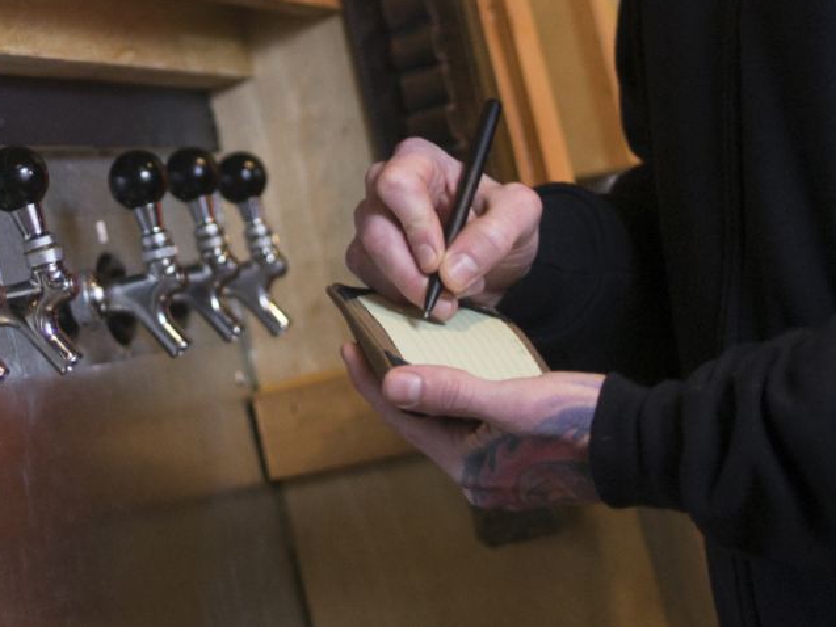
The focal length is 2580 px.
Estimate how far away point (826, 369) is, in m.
1.242
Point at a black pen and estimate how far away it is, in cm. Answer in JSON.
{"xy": [465, 197], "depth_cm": 145.6}
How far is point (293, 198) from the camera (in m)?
1.922
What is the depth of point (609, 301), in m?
1.557
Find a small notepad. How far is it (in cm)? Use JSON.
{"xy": [436, 340], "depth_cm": 142.0}
